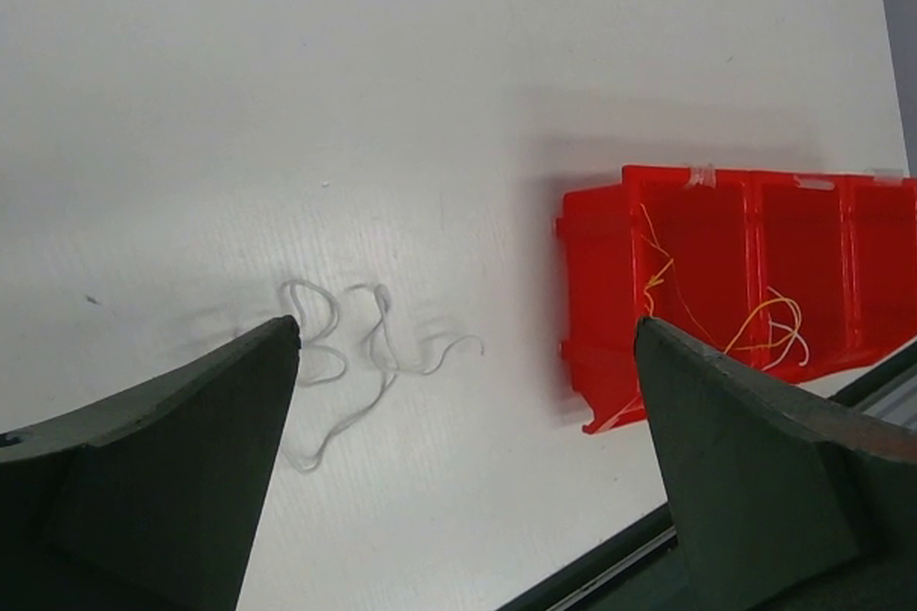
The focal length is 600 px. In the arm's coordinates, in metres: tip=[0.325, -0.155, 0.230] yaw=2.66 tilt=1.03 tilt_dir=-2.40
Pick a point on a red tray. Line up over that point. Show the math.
Red tray: at (833, 241)
Where the gripper would land: (278, 309)
Error right in the picture ~ 0.424 m
Error up in the picture ~ 0.052 m
Picture right, in the arm's axes = (cos(yaw), sin(yaw)) = (cos(2.66), sin(2.66)) = (-0.886, 0.463)
Picture up, in the arm's axes = (-sin(yaw), cos(yaw)) = (-0.463, -0.886)
Move = error right * picture right + error up * picture up = 0.424 * (-0.886, 0.463) + 0.052 * (-0.463, -0.886) = (-0.400, 0.150) m
New position = tip + move = (0.325, -0.155) + (-0.400, 0.150) = (-0.075, -0.005) m
Distance to move = sqrt((-0.400)**2 + 0.150**2) = 0.427 m
Already lined up (within 0.02 m)? 0.427 >= 0.02, so no
